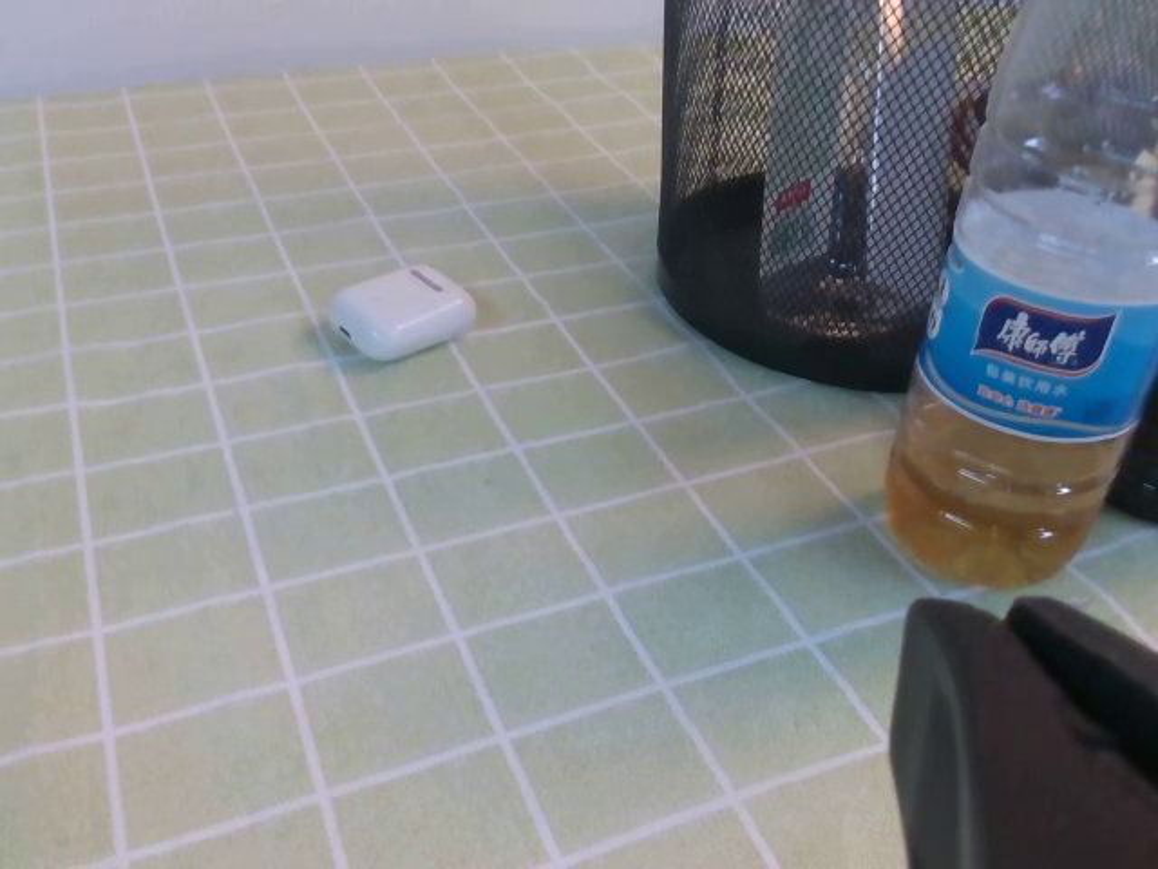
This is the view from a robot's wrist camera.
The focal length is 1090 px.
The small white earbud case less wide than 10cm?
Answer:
Yep
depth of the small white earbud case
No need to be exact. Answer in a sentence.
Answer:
That's 44cm.
